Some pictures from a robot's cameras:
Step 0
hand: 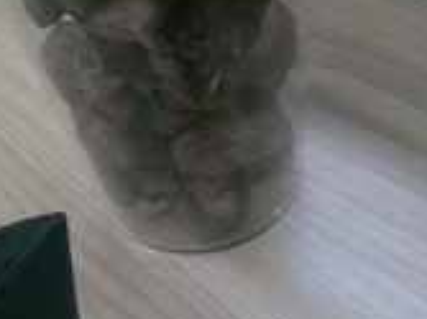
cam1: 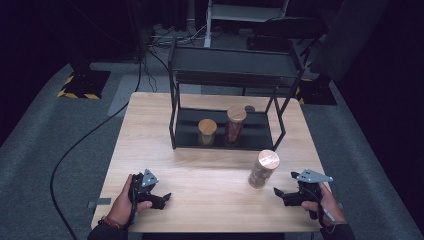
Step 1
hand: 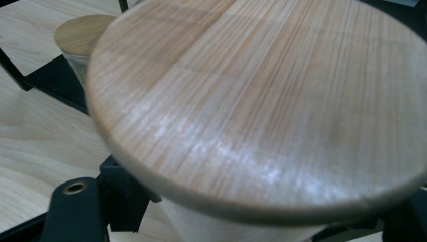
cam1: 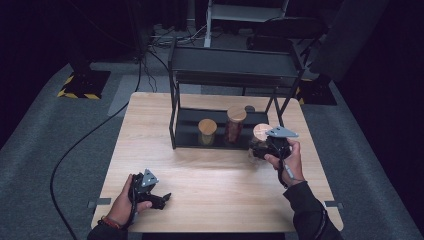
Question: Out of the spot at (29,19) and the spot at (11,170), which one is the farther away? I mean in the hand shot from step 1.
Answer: the spot at (29,19)

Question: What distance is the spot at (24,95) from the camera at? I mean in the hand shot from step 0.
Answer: about 18cm

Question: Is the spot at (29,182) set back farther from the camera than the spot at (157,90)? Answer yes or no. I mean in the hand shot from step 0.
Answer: yes

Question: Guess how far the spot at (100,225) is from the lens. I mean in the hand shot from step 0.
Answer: about 14cm

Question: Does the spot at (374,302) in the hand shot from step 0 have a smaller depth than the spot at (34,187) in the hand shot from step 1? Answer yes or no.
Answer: yes

